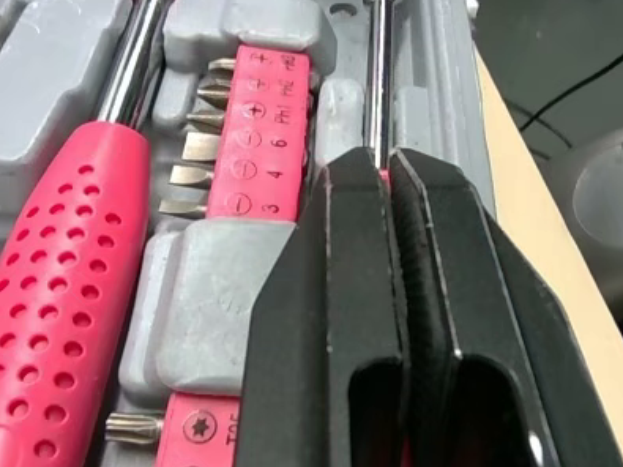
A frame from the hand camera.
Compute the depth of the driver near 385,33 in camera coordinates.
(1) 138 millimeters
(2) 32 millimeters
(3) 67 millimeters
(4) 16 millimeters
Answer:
(1)
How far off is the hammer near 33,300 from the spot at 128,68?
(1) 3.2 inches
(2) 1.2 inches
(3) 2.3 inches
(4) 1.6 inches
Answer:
(3)
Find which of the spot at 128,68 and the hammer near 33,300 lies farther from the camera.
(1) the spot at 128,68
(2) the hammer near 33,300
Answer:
(1)
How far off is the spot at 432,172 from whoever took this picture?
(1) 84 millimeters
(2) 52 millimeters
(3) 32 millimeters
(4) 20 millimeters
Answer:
(1)
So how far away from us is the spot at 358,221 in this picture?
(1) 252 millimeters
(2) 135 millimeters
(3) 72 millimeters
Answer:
(3)
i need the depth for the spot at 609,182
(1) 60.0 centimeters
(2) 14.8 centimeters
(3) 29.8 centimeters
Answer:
(3)
